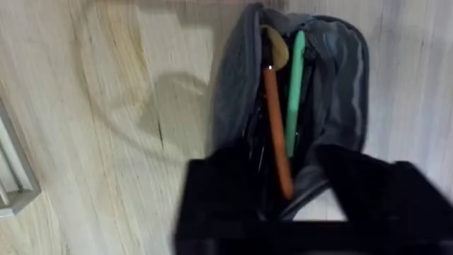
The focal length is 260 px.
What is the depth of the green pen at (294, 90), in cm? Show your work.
Physical span ≈ 10.9 cm
Opposite edges: (289, 157), (300, 31)
Apparent span = √((300 − 289)² + (157 − 31)²) = 126 px
Depth = focal length × physical span ÷ apparent span = 260 × 10.9 ÷ 126 = 22.5 cm
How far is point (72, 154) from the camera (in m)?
0.277
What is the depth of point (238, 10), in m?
0.239
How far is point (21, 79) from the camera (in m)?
0.250
